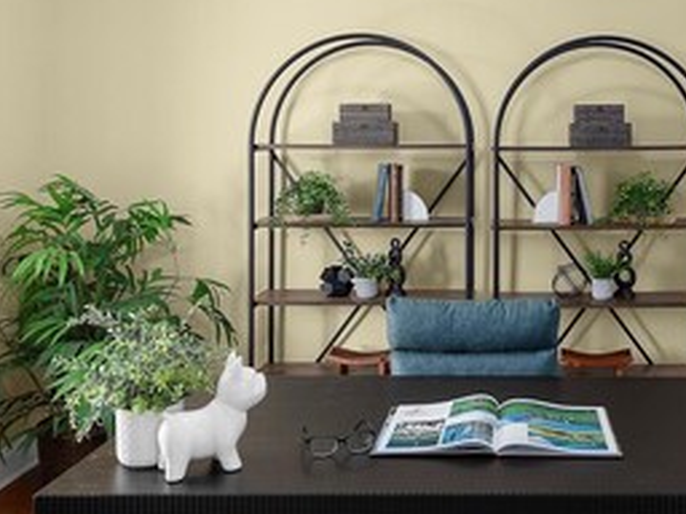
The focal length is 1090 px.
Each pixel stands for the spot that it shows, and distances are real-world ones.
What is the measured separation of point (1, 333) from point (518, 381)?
2.39 m

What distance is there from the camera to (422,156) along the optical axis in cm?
456

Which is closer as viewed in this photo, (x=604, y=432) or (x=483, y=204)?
(x=604, y=432)

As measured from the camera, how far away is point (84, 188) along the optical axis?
187 inches

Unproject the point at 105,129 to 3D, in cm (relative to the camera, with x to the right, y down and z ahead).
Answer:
(-98, -53, 475)

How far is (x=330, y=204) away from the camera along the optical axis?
434 cm

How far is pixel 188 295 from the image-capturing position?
15.4 feet

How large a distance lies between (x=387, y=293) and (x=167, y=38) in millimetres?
1417

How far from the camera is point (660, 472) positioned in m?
1.79

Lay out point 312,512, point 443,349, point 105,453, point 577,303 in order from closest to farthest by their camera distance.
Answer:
1. point 312,512
2. point 105,453
3. point 443,349
4. point 577,303

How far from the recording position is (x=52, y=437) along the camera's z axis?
13.7ft

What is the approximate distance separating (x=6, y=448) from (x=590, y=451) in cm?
297

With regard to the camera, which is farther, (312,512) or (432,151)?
(432,151)

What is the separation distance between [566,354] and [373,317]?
2.75ft

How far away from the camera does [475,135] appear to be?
451 centimetres

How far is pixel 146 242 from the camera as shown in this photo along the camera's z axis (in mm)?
4355

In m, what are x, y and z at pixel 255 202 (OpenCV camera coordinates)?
(-0.35, -0.23, 4.65)

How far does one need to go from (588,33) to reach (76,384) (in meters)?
3.12

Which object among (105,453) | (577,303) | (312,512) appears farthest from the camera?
(577,303)

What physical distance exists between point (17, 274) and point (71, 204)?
1.22 feet

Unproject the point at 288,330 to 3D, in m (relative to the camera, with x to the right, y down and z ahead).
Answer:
(-0.22, 0.31, 4.68)

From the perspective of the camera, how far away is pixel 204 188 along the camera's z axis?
471 centimetres
